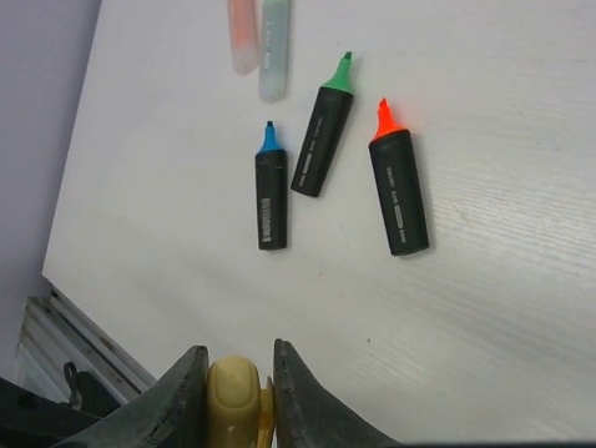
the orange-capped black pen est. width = 2.4 cm
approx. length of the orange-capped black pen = 9.8 cm
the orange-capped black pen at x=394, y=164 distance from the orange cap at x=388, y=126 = 2.6 cm
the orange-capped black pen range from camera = 29.2 cm
